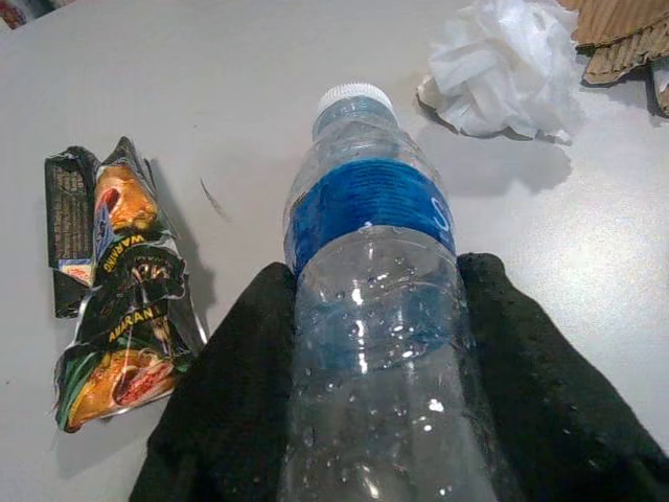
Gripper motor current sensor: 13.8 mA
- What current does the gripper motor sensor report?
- 13.8 mA
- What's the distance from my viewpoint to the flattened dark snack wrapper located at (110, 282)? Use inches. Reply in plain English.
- About 6.0 inches from the camera.
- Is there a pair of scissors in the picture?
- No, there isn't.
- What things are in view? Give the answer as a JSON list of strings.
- ["clear plastic bottle", "crumpled white tissue", "dark food wrapper", "torn brown cardboard", "black gripper fingers", "pale tabletop"]
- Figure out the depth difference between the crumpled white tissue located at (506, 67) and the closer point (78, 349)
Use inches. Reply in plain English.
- The crumpled white tissue located at (506, 67) sits 1.0 inches further back.
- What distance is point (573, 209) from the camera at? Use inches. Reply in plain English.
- Somewhere near 6.0 inches.
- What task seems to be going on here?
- The gripper seems to be picking up pieces of litter from a table, perhaps to sort them.
